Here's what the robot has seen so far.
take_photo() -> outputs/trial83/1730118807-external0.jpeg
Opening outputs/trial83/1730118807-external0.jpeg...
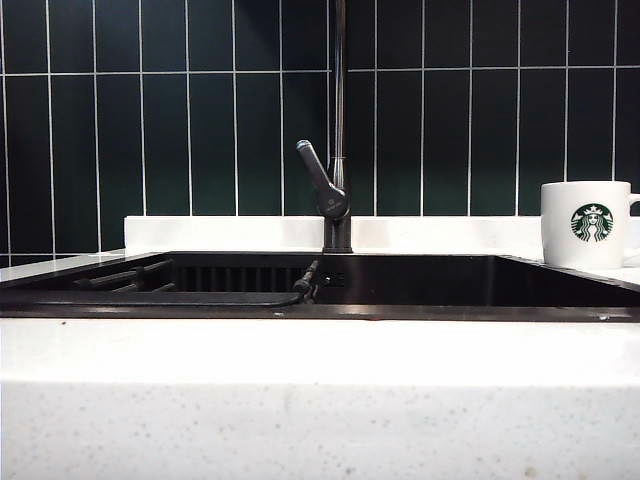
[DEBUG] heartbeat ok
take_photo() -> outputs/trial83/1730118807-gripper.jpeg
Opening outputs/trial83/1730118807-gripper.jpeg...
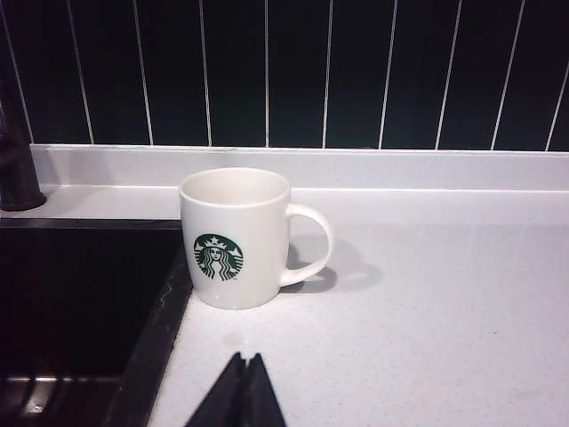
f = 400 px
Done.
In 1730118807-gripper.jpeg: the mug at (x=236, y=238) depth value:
28.8cm
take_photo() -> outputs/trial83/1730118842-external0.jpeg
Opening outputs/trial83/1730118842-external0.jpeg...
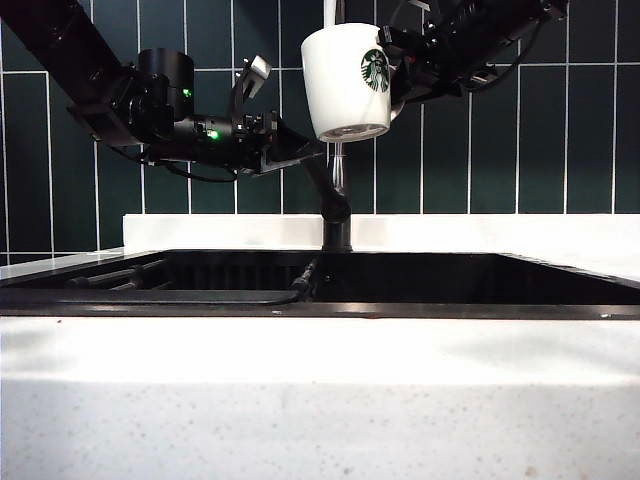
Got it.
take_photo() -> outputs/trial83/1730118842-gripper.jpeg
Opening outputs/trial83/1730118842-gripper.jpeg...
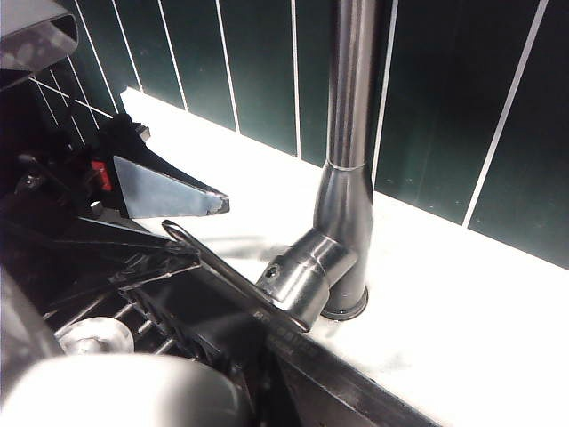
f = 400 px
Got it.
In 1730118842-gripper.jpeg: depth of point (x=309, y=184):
37.3cm
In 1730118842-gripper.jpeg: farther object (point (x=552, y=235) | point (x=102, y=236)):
point (x=552, y=235)
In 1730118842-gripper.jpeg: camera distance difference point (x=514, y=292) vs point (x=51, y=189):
8.9cm
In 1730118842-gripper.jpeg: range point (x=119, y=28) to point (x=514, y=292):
45.6cm
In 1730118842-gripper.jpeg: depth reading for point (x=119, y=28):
43.9cm
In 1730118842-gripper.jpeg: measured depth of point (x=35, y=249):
18.8cm
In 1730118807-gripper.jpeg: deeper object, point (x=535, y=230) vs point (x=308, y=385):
point (x=535, y=230)
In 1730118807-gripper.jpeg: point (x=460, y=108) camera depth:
53.2cm
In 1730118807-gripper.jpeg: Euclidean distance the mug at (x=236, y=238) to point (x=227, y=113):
28.6cm
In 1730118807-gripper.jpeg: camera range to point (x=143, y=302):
46.1cm
